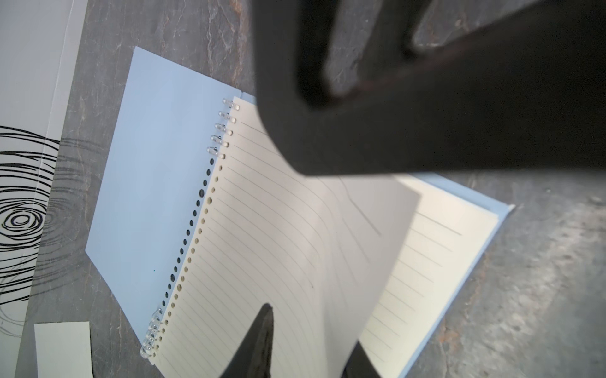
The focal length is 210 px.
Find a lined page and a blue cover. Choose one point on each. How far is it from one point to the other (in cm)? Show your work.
Lined page: at (297, 242), depth: about 15.1 cm
Blue cover: at (158, 159), depth: about 22.2 cm
Offset across the image: about 16.0 cm
Depth offset = 22.2 - 15.1 = 7.1 cm
Distance = sqrt(offset across the image^2 + depth offset^2) = sqrt(16.0^2 + 7.1^2) = 17.5 cm
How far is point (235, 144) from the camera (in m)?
0.18
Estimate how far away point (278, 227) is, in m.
0.16
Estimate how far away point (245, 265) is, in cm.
17.2
